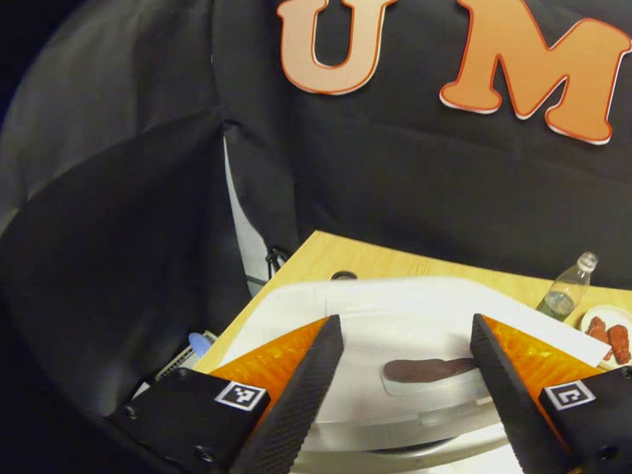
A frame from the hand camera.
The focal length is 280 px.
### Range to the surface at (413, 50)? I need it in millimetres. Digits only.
371

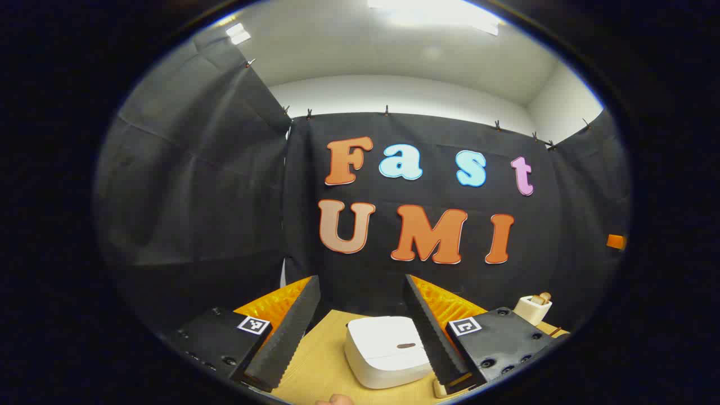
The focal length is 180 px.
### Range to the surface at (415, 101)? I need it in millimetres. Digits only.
1172

